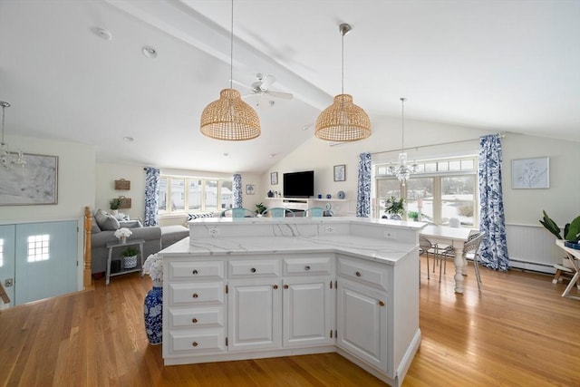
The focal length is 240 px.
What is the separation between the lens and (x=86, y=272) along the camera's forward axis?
3586 millimetres

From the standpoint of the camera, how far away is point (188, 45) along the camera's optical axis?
3.01m

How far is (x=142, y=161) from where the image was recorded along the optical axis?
630 cm

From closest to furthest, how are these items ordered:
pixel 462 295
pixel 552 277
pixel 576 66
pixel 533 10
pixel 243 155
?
pixel 533 10 < pixel 576 66 < pixel 462 295 < pixel 552 277 < pixel 243 155

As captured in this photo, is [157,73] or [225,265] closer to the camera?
[225,265]

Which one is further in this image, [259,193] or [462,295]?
[259,193]

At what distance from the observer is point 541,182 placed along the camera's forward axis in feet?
12.7

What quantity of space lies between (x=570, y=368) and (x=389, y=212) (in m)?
2.79

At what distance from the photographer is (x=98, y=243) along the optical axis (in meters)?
3.87

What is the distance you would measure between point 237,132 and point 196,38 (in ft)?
5.00

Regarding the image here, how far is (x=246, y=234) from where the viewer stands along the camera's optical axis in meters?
2.33

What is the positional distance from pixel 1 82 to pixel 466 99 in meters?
5.73

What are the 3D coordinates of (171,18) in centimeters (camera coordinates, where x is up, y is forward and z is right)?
(182, 246, -123)

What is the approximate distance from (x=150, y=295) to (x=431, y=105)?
441 centimetres

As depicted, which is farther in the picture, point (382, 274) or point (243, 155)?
point (243, 155)

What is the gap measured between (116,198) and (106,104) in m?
3.39

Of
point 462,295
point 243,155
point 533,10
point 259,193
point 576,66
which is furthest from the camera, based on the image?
point 259,193

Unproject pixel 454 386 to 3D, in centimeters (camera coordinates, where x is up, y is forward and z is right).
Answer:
(-134, 164, 114)

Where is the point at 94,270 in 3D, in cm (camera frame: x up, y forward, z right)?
(-126, 387, -320)

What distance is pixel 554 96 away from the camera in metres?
2.38

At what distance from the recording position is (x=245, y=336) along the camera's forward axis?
1.86 meters

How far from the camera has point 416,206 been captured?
17.6ft

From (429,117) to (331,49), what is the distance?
2.97m
